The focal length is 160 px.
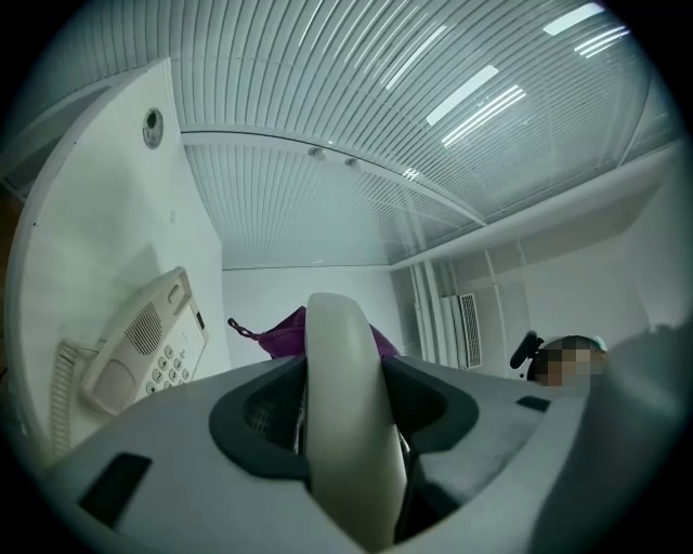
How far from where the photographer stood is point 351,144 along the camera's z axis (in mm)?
375

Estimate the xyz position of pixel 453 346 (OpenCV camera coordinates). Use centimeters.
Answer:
(122.5, 83.4, 164.4)

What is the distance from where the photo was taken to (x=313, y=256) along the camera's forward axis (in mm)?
1238

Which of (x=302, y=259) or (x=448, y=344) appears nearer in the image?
(x=302, y=259)

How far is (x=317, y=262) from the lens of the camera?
54.65 inches

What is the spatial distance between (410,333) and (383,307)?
66.4cm

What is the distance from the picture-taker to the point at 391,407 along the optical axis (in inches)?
3.10

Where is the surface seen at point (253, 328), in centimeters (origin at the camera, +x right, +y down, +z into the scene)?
(-72.8, 40.4, 112.3)

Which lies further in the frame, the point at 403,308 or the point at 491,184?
the point at 403,308

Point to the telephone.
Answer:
[140,344]

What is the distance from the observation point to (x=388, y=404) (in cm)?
7.9

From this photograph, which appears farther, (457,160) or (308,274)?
(308,274)

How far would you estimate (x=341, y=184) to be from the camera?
53.9cm

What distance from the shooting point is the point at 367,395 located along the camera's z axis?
0.253ft

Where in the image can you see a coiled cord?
(66, 381)

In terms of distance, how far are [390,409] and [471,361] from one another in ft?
7.156

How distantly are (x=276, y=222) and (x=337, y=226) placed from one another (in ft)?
1.009

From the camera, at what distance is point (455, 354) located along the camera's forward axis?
162.7 centimetres

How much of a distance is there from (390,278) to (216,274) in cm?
186.1
